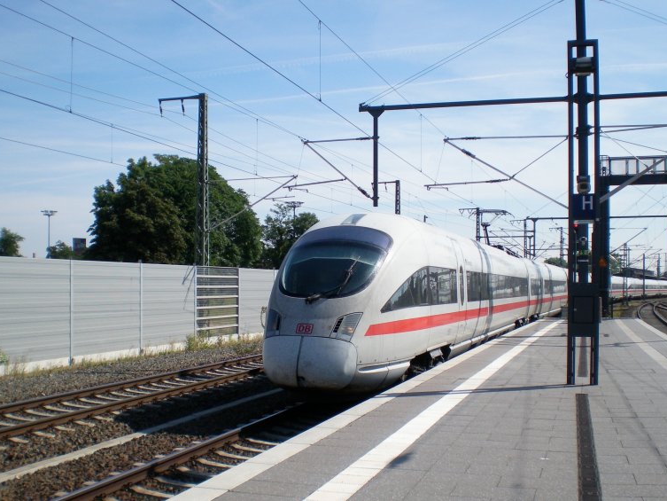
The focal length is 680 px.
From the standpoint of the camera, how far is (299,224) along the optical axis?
226 feet

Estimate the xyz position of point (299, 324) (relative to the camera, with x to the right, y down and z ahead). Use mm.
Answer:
(-493, 1076, 10017)

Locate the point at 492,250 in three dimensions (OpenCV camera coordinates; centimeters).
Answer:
(508, 0, 2180)

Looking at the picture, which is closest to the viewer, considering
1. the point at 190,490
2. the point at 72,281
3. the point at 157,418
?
the point at 190,490

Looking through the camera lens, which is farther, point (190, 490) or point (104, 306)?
point (104, 306)

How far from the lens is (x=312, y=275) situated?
35.1 feet

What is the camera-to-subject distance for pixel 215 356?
61.3ft

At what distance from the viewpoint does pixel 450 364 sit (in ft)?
43.5

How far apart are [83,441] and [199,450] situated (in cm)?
189

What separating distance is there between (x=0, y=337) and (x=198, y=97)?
13200mm

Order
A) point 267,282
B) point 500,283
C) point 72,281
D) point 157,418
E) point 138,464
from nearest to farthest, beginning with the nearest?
point 138,464 → point 157,418 → point 72,281 → point 500,283 → point 267,282

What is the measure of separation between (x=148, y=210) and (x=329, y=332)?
1710 inches

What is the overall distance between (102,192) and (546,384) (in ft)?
158

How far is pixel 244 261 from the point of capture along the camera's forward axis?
64027 millimetres

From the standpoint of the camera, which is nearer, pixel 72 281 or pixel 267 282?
pixel 72 281

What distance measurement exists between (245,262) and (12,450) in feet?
184

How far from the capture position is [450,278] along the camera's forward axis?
14.2 m

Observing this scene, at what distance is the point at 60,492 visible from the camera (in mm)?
6723

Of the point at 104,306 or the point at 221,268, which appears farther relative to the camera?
the point at 221,268

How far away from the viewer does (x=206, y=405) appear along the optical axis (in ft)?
37.9

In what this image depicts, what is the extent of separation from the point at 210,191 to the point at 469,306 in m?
43.1

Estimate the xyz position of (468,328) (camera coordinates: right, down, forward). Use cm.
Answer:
(312, 180, 1583)

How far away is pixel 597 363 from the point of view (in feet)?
35.1
